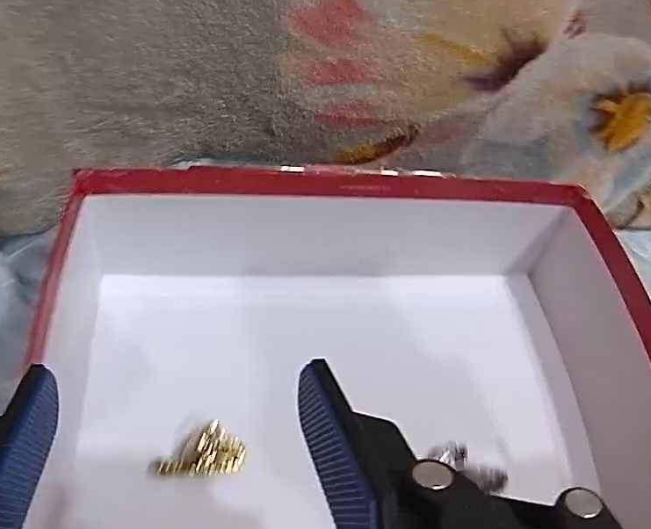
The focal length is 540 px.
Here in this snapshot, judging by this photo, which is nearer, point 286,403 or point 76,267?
point 76,267

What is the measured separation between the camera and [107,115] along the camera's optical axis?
0.290 meters

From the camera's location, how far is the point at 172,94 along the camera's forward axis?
0.952 feet

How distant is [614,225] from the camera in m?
0.471

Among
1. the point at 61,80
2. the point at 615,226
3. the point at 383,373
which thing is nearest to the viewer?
the point at 61,80

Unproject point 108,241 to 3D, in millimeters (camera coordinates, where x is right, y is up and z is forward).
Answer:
(-131, 14, 308)

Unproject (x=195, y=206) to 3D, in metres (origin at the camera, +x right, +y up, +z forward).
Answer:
(-0.074, 0.033, 0.301)

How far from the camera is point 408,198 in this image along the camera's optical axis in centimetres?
32.4

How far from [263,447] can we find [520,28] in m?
0.279

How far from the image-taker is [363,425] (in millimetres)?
99

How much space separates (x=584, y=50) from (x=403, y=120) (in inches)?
5.34

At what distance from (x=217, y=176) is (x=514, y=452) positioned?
245 mm

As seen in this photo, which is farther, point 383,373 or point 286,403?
point 383,373

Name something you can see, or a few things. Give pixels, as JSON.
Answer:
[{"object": "silver bracelet", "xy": [470, 460]}, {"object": "gold bracelet", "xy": [199, 449]}]

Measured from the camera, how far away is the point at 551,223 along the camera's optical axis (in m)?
0.363

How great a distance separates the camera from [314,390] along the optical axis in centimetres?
11.3

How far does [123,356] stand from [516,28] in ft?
0.993

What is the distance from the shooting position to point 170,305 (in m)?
0.330
